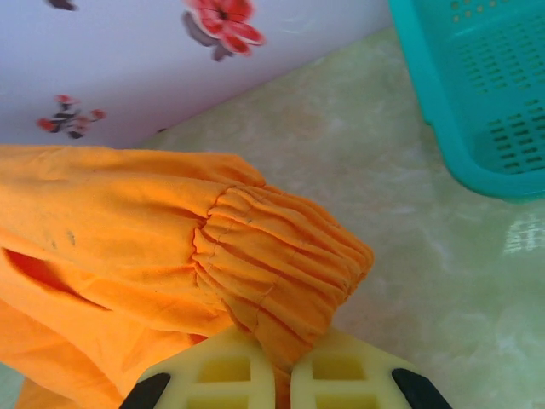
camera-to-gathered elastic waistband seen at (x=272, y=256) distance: 7.9 centimetres
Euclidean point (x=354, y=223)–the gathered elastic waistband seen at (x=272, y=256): 25.3 centimetres
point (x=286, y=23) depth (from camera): 39.0 centimetres
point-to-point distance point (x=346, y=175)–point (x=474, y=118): 12.7 centimetres
